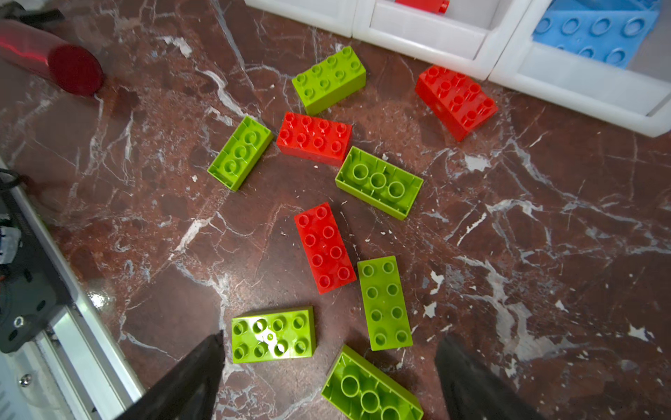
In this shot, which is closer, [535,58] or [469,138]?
[535,58]

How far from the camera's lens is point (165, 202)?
9.47 inches

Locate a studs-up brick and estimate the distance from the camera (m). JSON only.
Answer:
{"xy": [273, 335], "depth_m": 0.183}

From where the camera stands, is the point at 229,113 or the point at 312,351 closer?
the point at 312,351

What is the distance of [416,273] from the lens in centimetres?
19.6

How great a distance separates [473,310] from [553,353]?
2.30 inches

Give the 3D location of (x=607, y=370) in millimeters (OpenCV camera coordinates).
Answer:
(200, 105, 168)

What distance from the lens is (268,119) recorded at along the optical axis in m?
0.243

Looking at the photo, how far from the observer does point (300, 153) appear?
21.9 cm

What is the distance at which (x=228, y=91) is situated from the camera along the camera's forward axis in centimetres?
25.5

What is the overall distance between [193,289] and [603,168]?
0.363 metres

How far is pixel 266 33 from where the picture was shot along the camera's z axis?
26.3cm

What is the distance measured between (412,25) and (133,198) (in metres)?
0.305

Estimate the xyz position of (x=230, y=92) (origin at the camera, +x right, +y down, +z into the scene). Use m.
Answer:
(-0.103, -0.120, 0.255)

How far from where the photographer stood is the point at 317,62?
24.8 centimetres

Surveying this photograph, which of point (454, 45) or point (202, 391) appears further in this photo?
point (454, 45)

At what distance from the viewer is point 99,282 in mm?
233

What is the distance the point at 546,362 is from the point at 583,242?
0.298 feet
